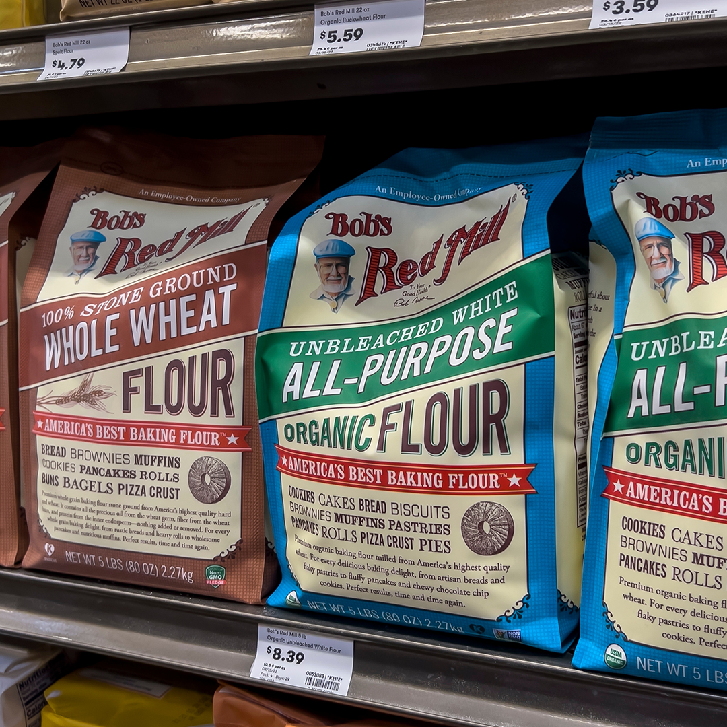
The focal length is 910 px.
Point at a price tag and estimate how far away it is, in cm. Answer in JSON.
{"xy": [303, 660], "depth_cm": 51.9}
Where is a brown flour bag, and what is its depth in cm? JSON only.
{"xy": [152, 359], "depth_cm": 56.2}
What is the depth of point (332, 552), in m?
0.508
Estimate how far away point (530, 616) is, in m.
0.474
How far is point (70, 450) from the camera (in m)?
0.576
